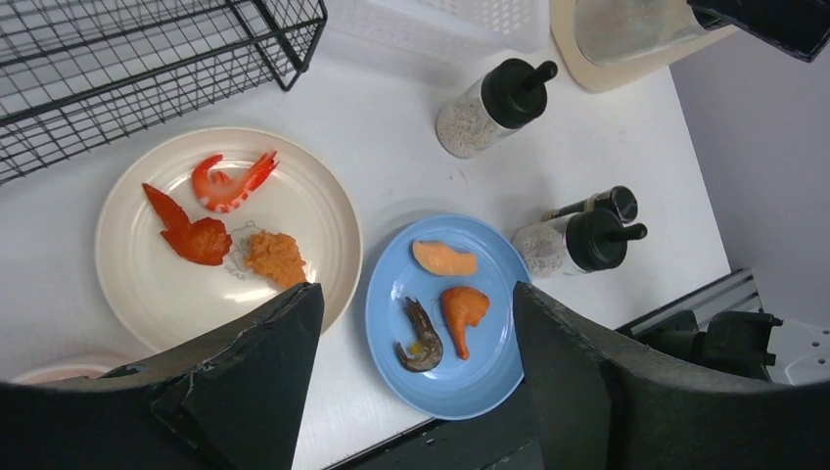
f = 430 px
Input: If you cut the photo in half but wanted to keep the shrimp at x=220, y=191, which half would you keep, right or left?
Output: Left
Input: Splitting the image down the middle, would the right piece hold more or less of the shrimp than the left piece?
Output: Less
